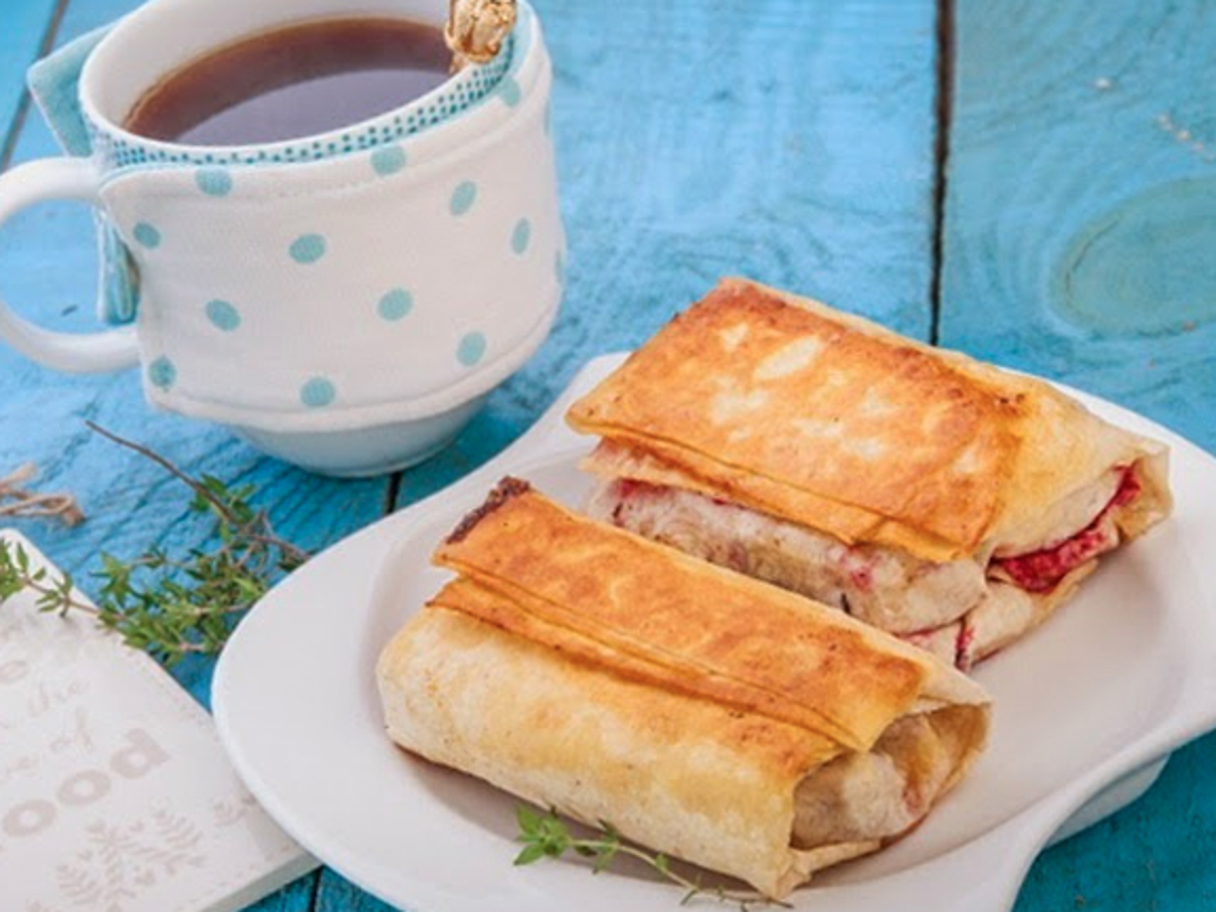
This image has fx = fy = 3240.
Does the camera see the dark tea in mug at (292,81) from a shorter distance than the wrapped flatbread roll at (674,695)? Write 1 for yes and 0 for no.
0
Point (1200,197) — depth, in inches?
31.5 in, roughly.
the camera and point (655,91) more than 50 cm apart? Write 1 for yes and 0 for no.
1
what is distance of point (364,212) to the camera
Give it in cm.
Maybe 66.1 cm.
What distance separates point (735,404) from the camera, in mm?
About 654 mm.
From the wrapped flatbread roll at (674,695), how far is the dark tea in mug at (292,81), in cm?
Roughly 18.5 cm in a straight line.
